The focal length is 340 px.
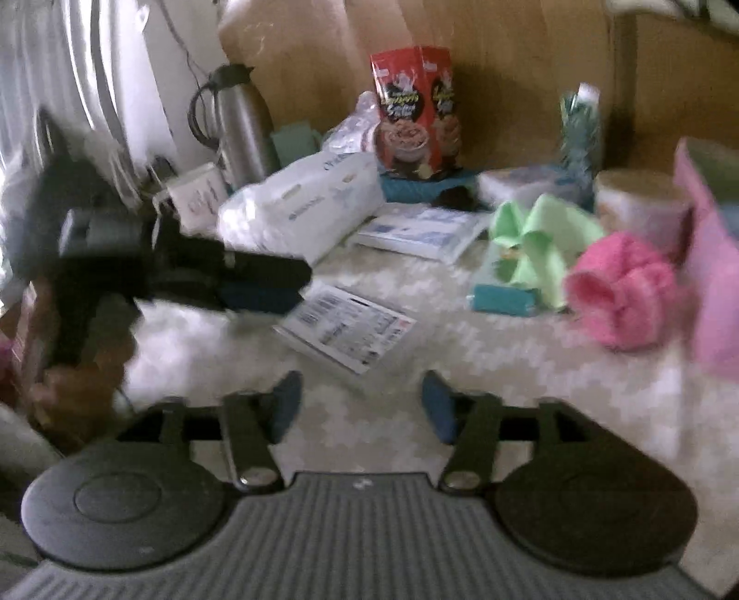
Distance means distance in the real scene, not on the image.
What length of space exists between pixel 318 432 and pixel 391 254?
0.163 m

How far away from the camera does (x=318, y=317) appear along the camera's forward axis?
8.92 inches

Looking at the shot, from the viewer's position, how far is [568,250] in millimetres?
191

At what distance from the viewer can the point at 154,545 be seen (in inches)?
1.37

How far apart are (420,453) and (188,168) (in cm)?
83.8

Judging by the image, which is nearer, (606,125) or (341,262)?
(341,262)

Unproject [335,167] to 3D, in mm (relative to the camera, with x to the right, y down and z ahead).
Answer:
(-24, -126, 311)

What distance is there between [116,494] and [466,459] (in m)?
0.068

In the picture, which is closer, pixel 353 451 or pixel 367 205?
pixel 353 451

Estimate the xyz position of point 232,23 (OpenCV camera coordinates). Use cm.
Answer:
(-28.9, -62.0, 54.8)

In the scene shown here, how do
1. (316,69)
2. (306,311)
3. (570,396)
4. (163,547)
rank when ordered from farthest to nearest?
(316,69) → (306,311) → (570,396) → (163,547)

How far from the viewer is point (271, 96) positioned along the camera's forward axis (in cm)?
62.7

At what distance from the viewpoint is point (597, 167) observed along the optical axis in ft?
1.110

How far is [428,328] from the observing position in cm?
19.6

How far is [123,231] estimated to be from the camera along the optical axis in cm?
12.7

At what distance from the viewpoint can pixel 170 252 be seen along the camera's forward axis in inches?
5.54

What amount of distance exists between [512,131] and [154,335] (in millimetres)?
502

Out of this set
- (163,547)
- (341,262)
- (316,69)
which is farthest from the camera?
(316,69)

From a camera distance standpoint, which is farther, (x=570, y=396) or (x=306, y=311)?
(x=306, y=311)

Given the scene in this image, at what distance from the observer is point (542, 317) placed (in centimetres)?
18.0

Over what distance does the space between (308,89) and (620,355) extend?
0.659 m

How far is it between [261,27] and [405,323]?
699 mm

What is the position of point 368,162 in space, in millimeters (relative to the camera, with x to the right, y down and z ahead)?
(8, -141, 335)
